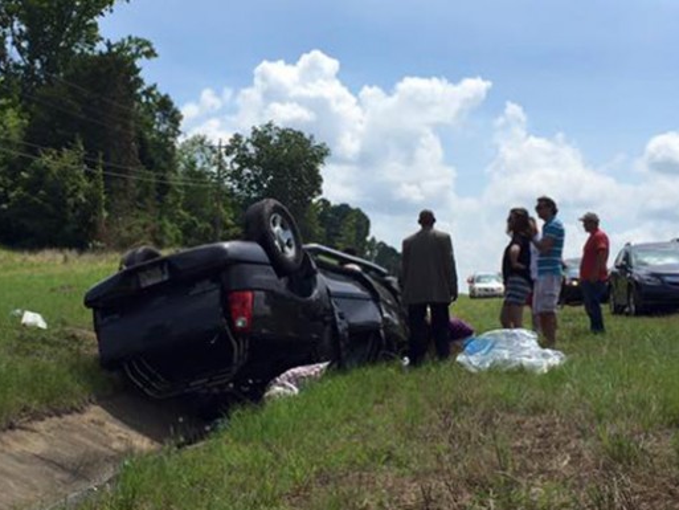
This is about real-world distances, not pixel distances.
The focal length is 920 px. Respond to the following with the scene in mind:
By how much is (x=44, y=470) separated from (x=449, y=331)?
189 inches

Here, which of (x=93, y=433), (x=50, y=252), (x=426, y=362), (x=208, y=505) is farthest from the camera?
(x=50, y=252)

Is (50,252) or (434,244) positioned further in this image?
(50,252)

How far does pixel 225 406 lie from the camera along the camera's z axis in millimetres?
7851

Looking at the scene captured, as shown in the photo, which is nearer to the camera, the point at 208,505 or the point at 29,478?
the point at 208,505

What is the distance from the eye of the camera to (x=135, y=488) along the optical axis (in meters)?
4.54

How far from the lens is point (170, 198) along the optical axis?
3140 inches

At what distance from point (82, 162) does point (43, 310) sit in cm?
5274

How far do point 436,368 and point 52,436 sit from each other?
314 centimetres

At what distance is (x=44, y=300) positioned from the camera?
13.2m

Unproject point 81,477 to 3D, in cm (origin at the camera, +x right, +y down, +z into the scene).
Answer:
(-172, 148, 619)

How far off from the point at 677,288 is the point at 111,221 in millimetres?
51504

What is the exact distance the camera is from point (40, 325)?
10.1 m

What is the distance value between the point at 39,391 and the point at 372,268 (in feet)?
13.6

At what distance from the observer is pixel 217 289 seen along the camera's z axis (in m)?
7.12

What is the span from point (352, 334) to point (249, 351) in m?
1.65

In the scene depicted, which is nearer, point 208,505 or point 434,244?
point 208,505

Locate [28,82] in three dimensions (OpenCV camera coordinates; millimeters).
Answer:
(-24300, -13450, 72683)

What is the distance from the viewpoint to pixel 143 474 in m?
4.74

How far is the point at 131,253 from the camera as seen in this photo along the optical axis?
844 centimetres

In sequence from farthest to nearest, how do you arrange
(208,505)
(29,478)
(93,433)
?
1. (93,433)
2. (29,478)
3. (208,505)

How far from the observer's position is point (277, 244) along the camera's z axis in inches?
304

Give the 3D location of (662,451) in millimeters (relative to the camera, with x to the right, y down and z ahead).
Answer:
(1414, 858, 3984)
